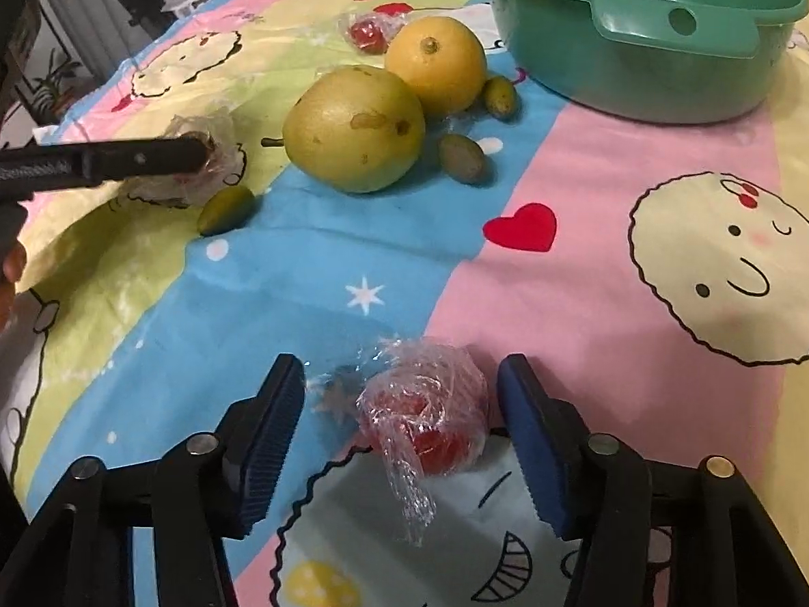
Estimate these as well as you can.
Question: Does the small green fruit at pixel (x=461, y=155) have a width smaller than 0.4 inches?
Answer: nope

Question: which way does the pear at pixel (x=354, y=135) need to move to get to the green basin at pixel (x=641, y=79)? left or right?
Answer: right

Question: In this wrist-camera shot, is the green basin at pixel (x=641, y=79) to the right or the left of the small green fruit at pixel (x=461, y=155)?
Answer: right

